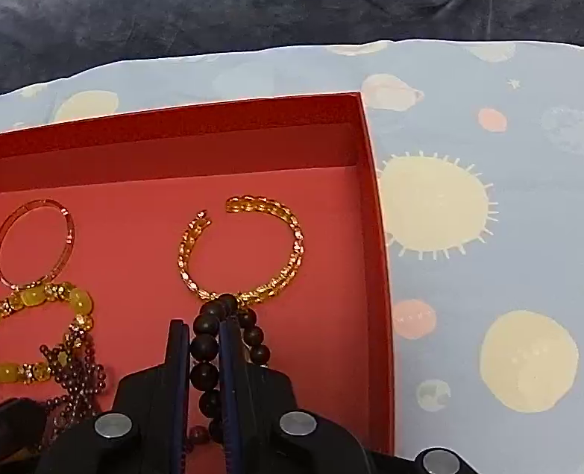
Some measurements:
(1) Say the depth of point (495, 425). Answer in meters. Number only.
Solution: 0.161
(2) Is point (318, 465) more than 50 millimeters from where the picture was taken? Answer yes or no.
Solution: Yes.
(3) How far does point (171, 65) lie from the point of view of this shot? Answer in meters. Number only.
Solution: 0.316
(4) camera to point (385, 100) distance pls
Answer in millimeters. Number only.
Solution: 268
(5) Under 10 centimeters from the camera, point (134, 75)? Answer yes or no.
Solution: No.
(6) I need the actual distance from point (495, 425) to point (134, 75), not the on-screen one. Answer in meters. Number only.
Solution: 0.316
